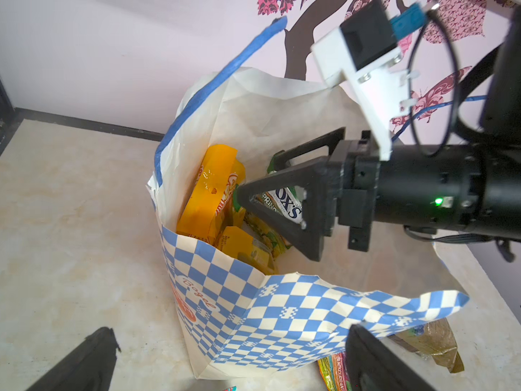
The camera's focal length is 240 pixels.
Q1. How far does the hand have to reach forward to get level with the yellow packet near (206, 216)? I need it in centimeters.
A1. 22.1 cm in the pointing direction.

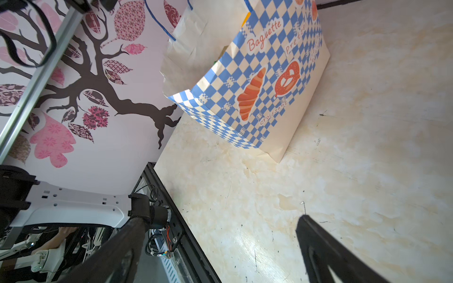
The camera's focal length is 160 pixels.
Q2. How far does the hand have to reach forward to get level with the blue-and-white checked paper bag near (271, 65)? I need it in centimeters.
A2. 16.3 cm in the pointing direction.

